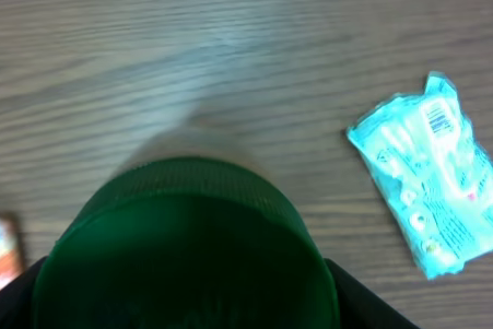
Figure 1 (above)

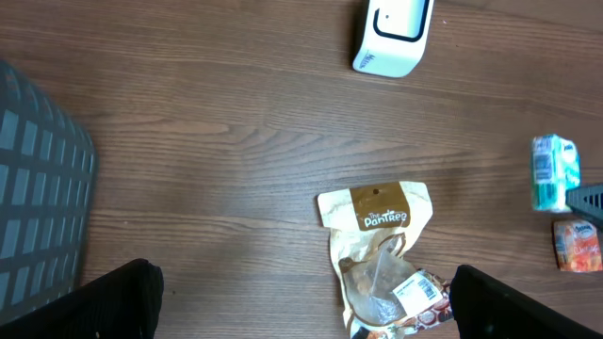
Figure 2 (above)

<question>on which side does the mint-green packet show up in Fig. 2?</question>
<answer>right</answer>
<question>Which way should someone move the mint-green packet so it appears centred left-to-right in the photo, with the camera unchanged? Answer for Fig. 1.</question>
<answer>left</answer>
